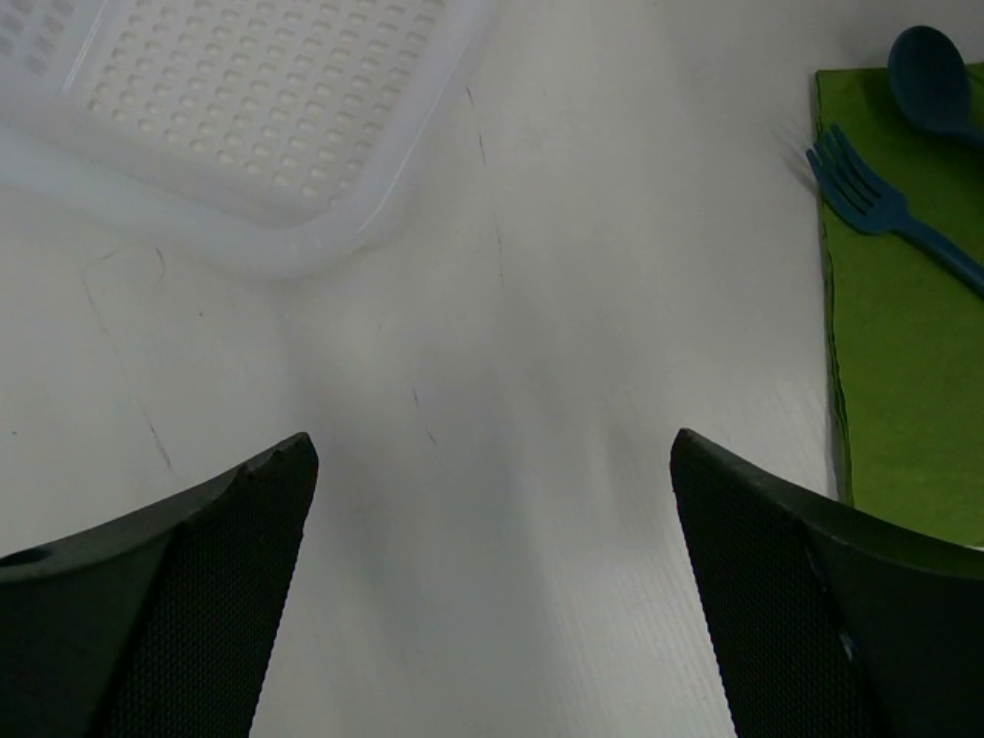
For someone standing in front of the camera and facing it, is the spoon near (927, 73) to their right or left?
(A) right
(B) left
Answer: (B)
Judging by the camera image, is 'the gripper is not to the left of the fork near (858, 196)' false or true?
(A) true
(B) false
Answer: (B)
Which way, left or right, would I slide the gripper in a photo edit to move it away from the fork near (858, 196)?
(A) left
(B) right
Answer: (A)
